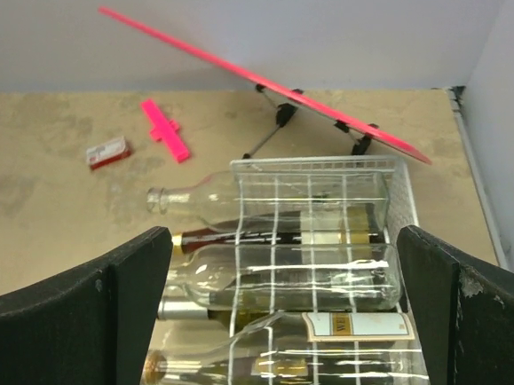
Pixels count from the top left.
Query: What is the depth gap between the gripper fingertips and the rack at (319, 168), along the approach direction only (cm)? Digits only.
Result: 22.6
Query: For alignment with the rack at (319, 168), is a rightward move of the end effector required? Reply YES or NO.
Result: YES
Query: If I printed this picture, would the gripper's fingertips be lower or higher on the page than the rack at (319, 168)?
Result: lower
